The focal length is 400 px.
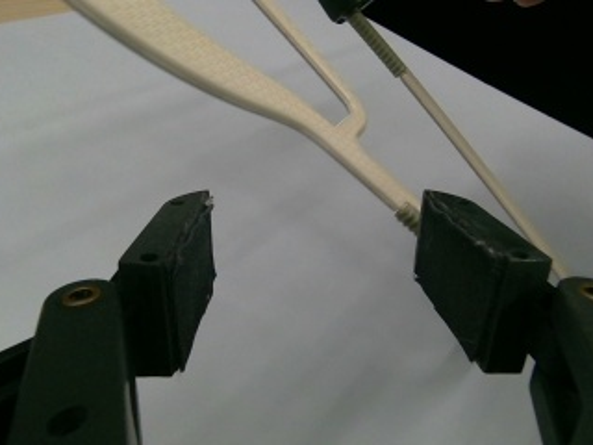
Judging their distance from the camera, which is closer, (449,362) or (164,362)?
(164,362)

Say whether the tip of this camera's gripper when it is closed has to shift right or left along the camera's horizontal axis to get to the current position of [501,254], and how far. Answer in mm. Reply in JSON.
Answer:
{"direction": "right", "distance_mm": 35}

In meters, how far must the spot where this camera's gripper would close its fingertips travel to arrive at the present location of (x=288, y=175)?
0.18

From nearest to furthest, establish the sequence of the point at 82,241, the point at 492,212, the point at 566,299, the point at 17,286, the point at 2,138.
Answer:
the point at 566,299
the point at 17,286
the point at 82,241
the point at 2,138
the point at 492,212

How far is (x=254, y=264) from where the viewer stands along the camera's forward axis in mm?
235

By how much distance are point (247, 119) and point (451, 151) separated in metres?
0.18

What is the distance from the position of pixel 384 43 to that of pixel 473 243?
11.7cm

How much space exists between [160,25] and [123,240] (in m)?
0.16

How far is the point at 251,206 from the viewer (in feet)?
0.86

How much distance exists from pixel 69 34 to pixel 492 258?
39.9 centimetres

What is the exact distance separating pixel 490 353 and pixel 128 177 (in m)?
0.23

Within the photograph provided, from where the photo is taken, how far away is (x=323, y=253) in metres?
0.25

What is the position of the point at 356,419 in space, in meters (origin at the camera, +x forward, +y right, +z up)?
(0.190, 0.028, -0.093)

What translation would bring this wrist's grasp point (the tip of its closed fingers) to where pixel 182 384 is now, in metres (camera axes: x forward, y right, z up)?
(0.075, -0.055, -0.079)

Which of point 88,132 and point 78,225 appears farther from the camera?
point 88,132

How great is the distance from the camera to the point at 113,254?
217 mm

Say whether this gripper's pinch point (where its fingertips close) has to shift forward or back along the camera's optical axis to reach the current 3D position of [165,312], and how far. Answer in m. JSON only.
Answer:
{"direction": "back", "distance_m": 0.034}

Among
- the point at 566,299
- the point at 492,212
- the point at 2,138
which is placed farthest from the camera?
the point at 492,212

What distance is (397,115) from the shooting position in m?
0.38

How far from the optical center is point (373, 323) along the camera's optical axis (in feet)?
0.74

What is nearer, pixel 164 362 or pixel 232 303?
pixel 164 362

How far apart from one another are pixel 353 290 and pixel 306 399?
0.07 meters

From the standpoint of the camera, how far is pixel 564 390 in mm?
68

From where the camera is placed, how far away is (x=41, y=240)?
0.21 meters

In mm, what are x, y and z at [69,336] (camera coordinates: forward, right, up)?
(60, -34, -17)

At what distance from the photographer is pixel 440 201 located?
0.319 feet

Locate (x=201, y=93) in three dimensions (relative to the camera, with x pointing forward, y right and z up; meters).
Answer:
(0.331, -0.079, 0.106)
